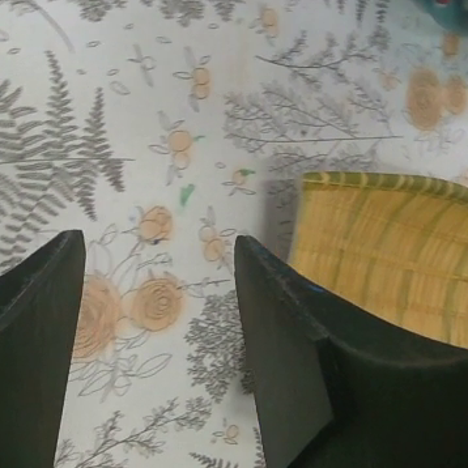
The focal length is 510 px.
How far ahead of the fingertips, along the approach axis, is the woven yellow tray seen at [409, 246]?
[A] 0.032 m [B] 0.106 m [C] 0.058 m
B
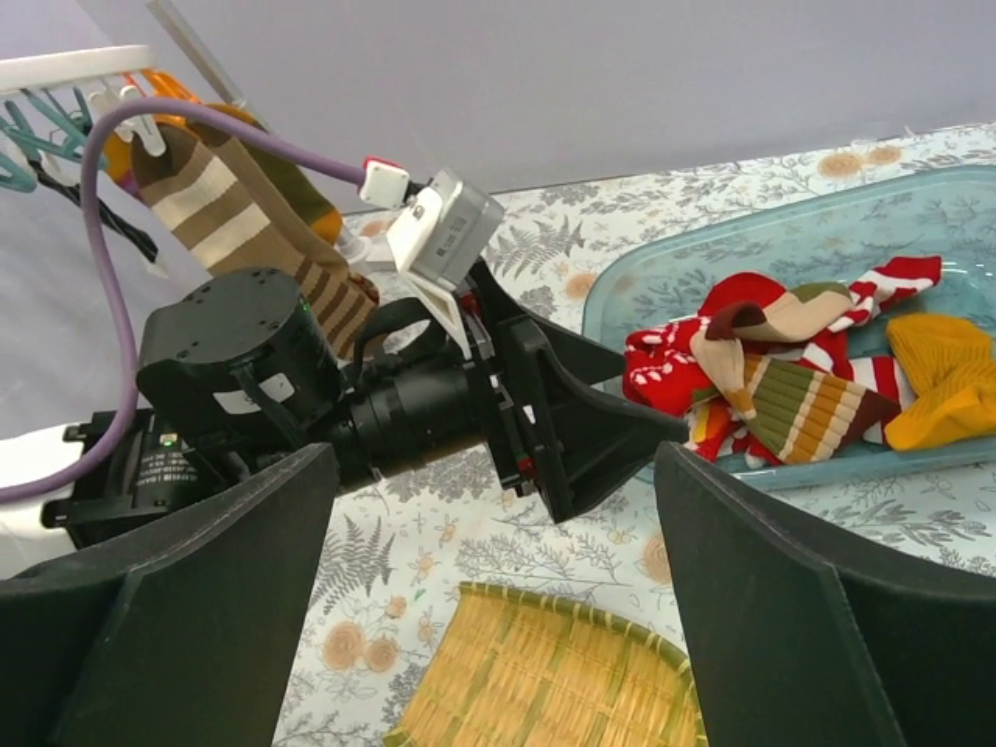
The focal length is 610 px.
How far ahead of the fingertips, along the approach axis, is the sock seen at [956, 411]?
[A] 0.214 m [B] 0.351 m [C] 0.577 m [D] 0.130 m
D
